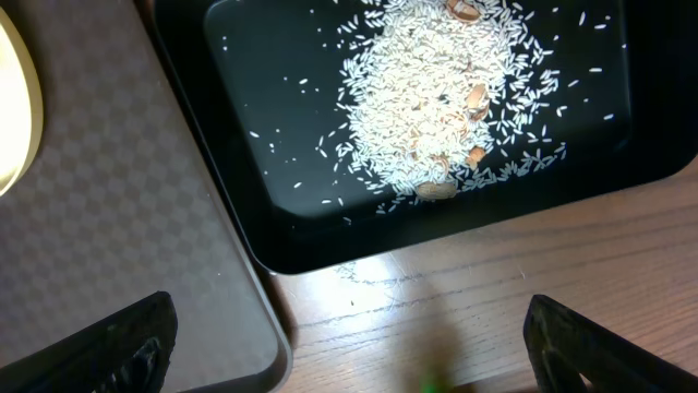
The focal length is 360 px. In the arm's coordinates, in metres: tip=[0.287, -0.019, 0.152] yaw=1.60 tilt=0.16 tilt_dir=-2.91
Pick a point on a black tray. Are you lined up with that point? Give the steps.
Black tray: at (628, 151)
Going straight down, the gripper lands at: (354, 181)
Offset right in the picture ≈ 0.184 m
Offset up in the picture ≈ 0.026 m
Picture right, in the arm's axes = (cos(yaw), sin(yaw)) = (cos(1.60), sin(1.60)) = (-0.029, 1.000)
Picture up, in the arm's axes = (-sin(yaw), cos(yaw)) = (-1.000, -0.029)
Move = offset right · picture right + offset up · picture up = 0.184 · (-0.029, 1.000) + 0.026 · (-1.000, -0.029) = (-0.031, 0.183) m
Target = tip + move = (0.287, -0.019) + (-0.031, 0.183) = (0.256, 0.164) m
Length of the move = √((-0.031)² + 0.183²) = 0.186 m
Lined up (within 0.02 m)? 0.186 ≥ 0.02, so no
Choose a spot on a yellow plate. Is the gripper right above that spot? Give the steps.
Yellow plate: at (20, 92)
Going straight down, the gripper lands at: (354, 181)
Offset right in the picture ≈ -0.225 m
Offset up in the picture ≈ 0.061 m
Picture right, in the arm's axes = (cos(yaw), sin(yaw)) = (cos(1.60), sin(1.60)) = (-0.029, 1.000)
Picture up, in the arm's axes = (-sin(yaw), cos(yaw)) = (-1.000, -0.029)
Move = offset right · picture right + offset up · picture up = -0.225 · (-0.029, 1.000) + 0.061 · (-1.000, -0.029) = (-0.054, -0.227) m
Target = tip + move = (0.287, -0.019) + (-0.054, -0.227) = (0.233, -0.246) m
Length of the move = √((-0.054)² + (-0.227)²) = 0.233 m
Lined up (within 0.02 m)? 0.233 ≥ 0.02, so no
